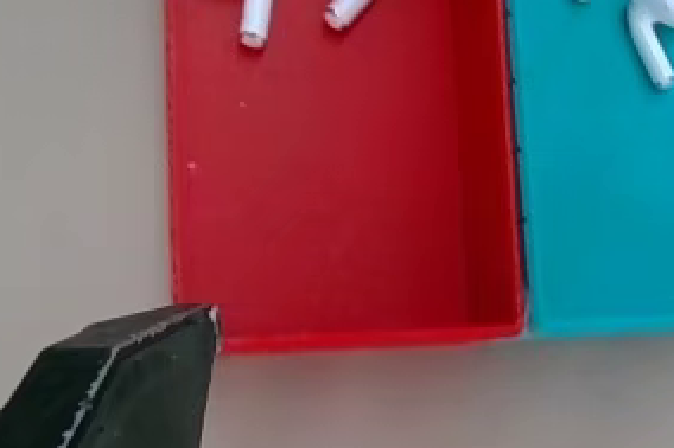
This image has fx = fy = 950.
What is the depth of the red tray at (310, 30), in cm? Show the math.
True span ≈ 7.9 cm
Edge pixels: (166, 35), (503, 25)
Apparent span = √((503 - 166)² + (35 - 25)²) = 337 px
Distance from the camera = focal length · true span / apparent span = 950 · 7.9 / 337 = 22.3 cm
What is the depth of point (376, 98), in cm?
23.3
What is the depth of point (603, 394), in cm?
24.1
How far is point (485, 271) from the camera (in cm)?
22.2
